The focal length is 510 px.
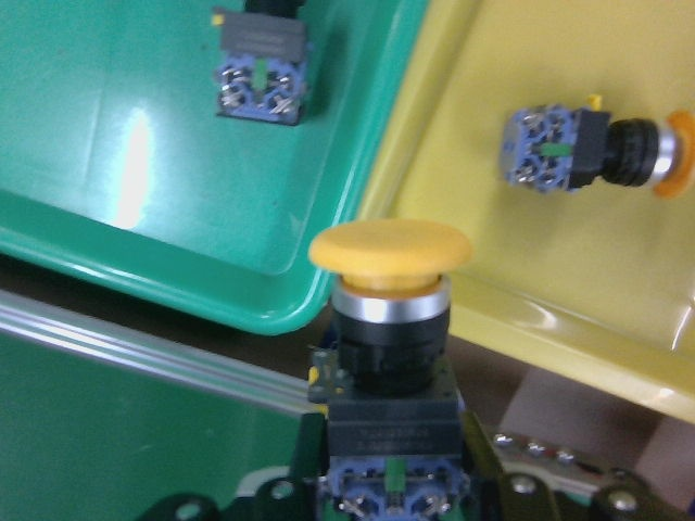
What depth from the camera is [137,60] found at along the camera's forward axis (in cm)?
22.5

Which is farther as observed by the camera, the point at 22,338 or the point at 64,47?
the point at 64,47

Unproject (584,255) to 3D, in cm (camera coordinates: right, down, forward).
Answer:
(11.7, -0.2, 25.2)

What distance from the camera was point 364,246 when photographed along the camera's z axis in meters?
0.129

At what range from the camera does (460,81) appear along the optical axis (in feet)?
0.755

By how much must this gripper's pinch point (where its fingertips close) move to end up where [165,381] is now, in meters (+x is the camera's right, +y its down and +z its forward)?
(-0.082, -0.011, 0.033)

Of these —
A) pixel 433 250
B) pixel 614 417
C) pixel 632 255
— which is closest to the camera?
pixel 433 250

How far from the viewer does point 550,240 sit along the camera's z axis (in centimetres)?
25.0

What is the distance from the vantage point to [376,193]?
219 millimetres

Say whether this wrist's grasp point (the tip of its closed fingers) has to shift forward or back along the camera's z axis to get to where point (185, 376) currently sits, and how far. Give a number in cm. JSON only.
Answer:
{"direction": "forward", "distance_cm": 3.5}

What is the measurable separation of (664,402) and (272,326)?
0.188 m

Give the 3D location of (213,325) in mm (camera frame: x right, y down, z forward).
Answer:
(-69, 33, 257)

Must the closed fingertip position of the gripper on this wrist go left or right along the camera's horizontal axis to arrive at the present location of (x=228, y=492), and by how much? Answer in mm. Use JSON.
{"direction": "left", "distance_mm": 61}

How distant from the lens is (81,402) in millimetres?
196

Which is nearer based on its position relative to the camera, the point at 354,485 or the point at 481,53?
the point at 354,485

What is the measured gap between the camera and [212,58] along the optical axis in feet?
0.738

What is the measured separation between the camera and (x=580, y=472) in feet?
0.692

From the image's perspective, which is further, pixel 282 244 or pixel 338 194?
pixel 282 244

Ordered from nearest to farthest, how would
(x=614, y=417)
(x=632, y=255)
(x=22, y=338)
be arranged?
(x=22, y=338), (x=632, y=255), (x=614, y=417)

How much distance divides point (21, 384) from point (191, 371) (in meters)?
0.065

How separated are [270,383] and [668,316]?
204 mm

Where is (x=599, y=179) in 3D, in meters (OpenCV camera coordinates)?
(0.120, -0.039, 0.243)

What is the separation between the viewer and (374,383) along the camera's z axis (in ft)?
0.428

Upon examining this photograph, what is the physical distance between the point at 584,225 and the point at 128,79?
0.739ft

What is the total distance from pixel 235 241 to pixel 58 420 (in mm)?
104

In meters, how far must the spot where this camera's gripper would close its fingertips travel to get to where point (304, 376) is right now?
0.112

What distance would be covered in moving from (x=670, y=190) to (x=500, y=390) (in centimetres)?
12.8
